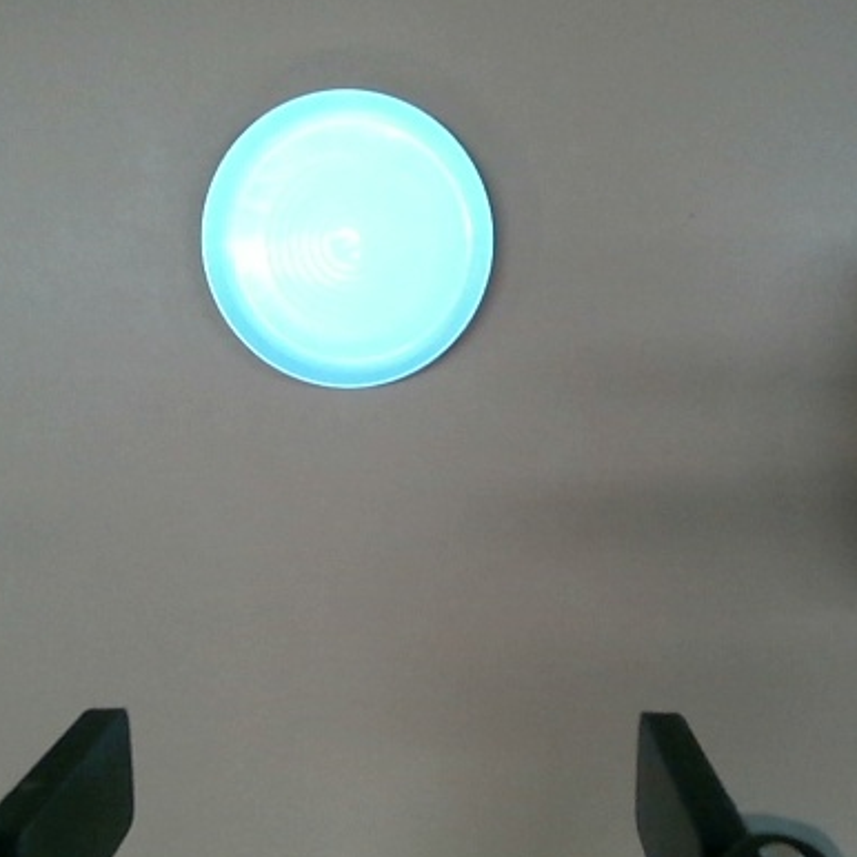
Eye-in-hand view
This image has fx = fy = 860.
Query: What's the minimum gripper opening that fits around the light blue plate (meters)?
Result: around 0.185 metres
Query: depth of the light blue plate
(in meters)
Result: around 0.558 metres
